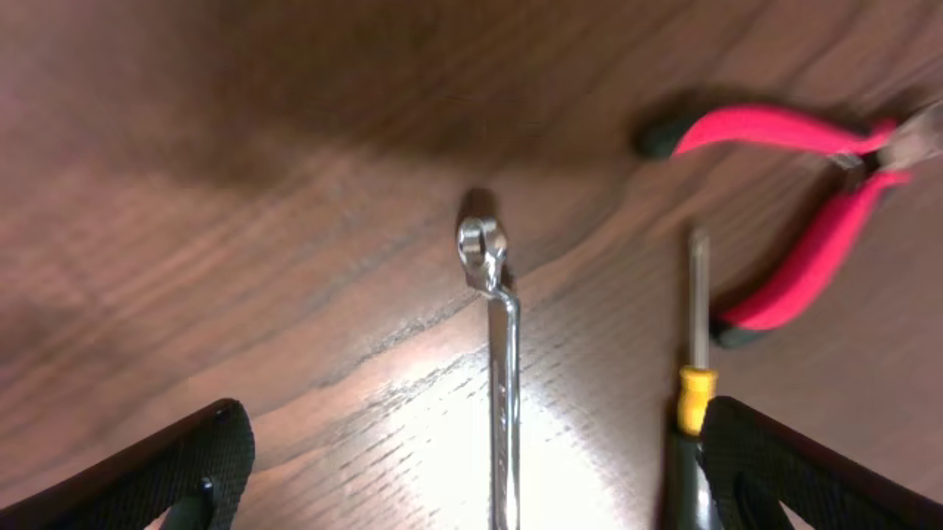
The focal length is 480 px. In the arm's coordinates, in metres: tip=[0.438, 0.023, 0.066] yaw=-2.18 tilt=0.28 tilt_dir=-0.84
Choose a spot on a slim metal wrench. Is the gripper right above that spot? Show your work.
Slim metal wrench: pixel (482, 242)
Going straight down, the gripper lands at: (454, 327)
Error right in the picture ≈ 0.009 m
Error up in the picture ≈ 0.031 m
Picture right, in the arm's axes = (cos(yaw), sin(yaw)) = (cos(-2.18), sin(-2.18)) = (-0.572, -0.820)
Picture up, in the arm's axes = (-sin(yaw), cos(yaw)) = (0.820, -0.572)
Move = error right · picture right + error up · picture up = 0.009 · (-0.572, -0.820) + 0.031 · (0.820, -0.572) = (0.020, -0.025) m
New position = tip + move = (0.438, 0.023) + (0.020, -0.025) = (0.458, -0.002) m
Length of the move = √(0.020² + (-0.025)²) = 0.032 m
Lined up (within 0.02 m)? 0.032 ≥ 0.02, so no
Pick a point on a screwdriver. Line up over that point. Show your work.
Screwdriver: pixel (685, 501)
Going straight down, the gripper lands at: (454, 327)
Error right in the picture ≈ 0.090 m
Error up in the picture ≈ -0.071 m
Picture right, in the arm's axes = (cos(yaw), sin(yaw)) = (cos(-2.18), sin(-2.18)) = (-0.572, -0.820)
Picture up, in the arm's axes = (-sin(yaw), cos(yaw)) = (0.820, -0.572)
Move = error right · picture right + error up · picture up = 0.090 · (-0.572, -0.820) + (-0.071) · (0.820, -0.572) = (-0.110, -0.033) m
New position = tip + move = (0.438, 0.023) + (-0.110, -0.033) = (0.328, -0.010) m
Length of the move = √((-0.110)² + (-0.033)²) = 0.115 m
Already lined up (within 0.02 m)? 0.115 ≥ 0.02, so no
